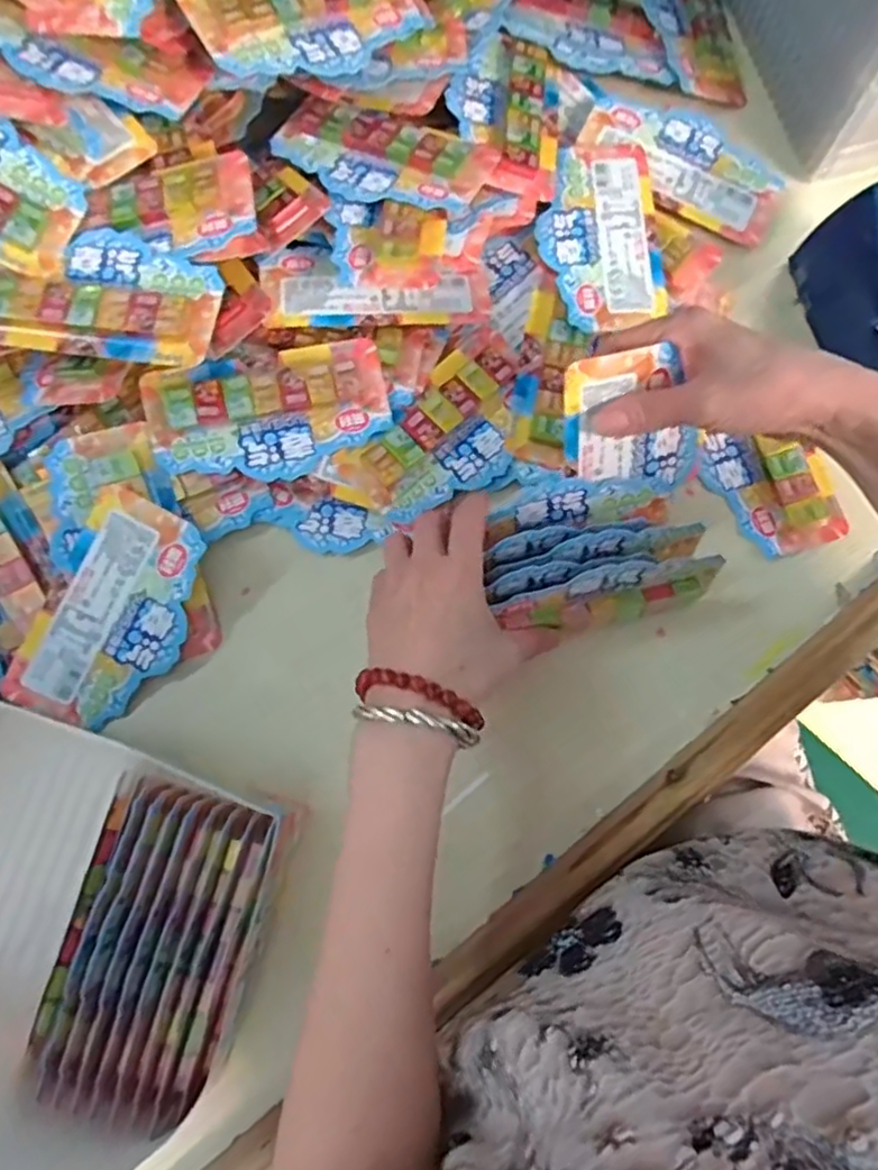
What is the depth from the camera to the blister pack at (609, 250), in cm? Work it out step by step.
Opposite edges: (579, 148), (609, 330)
True size across the line of sight ≈ 12.6 cm
Apparent size = √((609 - 579)² + (330 - 148)²) = 184 px
Focal length ≈ 710 px
Distance = focal length · true size / apparent size = 710 · 12.6 / 184 = 48.6 cm
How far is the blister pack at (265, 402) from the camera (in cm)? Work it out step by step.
Opposite edges: (151, 437), (388, 397)
True size across the line of sight ≈ 15.0 cm
Apparent size = √((388 - 151)² + (437 - 397)²) = 240 px
Distance = focal length · true size / apparent size = 710 · 15.0 / 240 = 44.4 cm
